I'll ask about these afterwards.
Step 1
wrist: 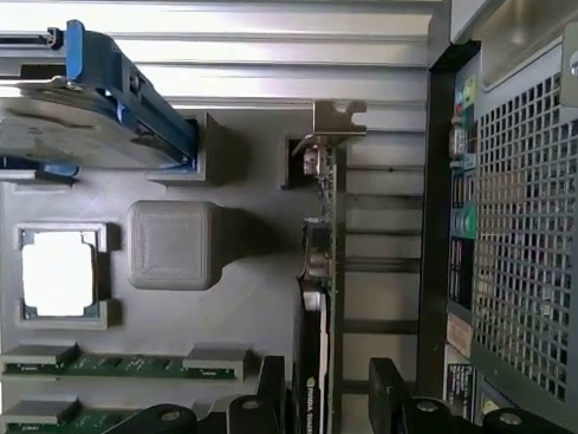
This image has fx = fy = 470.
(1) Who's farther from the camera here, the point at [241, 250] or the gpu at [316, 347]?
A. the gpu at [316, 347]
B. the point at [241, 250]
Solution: B
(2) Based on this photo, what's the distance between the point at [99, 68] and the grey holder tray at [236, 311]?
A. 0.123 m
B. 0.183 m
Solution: B
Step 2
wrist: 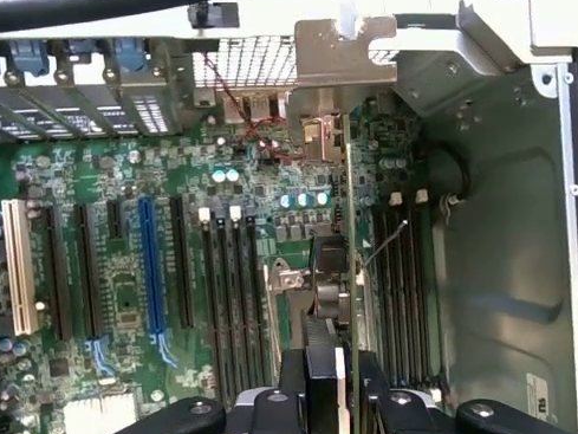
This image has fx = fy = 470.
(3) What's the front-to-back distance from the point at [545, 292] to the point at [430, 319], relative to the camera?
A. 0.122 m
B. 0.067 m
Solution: A
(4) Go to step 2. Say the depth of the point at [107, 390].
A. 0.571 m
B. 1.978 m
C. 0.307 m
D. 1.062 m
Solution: C
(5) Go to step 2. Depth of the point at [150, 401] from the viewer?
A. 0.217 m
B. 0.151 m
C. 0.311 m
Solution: C
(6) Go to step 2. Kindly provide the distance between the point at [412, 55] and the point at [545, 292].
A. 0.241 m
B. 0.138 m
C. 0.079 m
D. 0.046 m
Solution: B
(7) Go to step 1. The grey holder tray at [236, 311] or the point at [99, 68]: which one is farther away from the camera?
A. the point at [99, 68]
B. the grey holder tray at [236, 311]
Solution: B
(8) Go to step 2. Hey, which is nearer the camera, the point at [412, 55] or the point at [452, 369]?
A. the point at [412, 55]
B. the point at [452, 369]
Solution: A
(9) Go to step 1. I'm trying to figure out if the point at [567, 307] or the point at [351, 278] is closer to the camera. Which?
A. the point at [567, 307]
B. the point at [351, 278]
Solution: A
